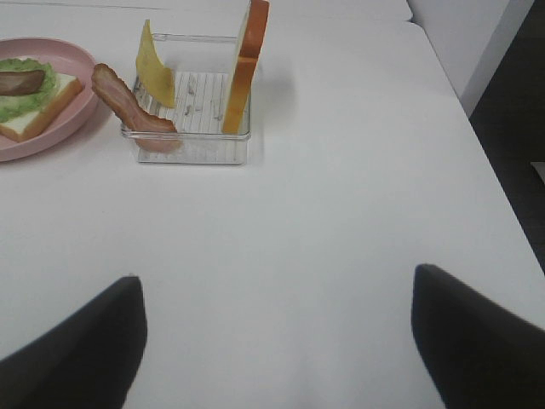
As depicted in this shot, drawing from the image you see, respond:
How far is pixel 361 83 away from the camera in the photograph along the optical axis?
57.9 centimetres

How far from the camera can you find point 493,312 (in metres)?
0.09

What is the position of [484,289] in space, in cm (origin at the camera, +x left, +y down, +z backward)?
(-19.1, 9.0, -38.8)

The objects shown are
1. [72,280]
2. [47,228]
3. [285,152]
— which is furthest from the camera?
[285,152]

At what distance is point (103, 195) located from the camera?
17.06 inches

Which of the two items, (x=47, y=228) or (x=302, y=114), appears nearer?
(x=47, y=228)

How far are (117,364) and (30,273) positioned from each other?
327 mm

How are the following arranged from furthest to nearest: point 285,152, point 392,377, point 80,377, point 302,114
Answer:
1. point 302,114
2. point 285,152
3. point 392,377
4. point 80,377

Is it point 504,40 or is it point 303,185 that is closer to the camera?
point 303,185

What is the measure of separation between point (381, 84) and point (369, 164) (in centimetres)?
15.3

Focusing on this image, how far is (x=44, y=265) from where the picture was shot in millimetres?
379

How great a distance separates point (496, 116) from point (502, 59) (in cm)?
117.3

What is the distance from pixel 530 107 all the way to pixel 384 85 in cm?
125.4

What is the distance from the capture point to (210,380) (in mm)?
325

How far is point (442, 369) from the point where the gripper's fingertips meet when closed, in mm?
46

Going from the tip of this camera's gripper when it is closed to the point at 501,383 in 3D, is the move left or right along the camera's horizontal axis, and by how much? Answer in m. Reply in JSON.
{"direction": "right", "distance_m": 0.042}

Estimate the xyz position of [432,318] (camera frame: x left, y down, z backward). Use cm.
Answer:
(-4.0, 3.2, -10.8)

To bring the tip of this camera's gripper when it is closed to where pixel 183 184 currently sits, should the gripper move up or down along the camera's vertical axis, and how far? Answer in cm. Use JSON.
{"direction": "up", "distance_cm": 3.6}

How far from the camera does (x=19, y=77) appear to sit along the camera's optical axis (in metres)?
0.49

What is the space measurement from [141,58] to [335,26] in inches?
12.76

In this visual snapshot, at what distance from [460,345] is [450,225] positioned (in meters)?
0.36

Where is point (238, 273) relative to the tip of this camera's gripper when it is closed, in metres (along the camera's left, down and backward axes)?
(0.032, 0.044, -0.263)

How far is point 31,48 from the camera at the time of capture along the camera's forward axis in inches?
21.76

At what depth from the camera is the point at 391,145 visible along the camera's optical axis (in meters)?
0.51

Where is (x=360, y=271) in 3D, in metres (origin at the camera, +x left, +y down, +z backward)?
(-0.081, 0.076, -0.392)

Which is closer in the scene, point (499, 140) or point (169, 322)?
point (169, 322)

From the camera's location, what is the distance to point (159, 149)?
1.472ft
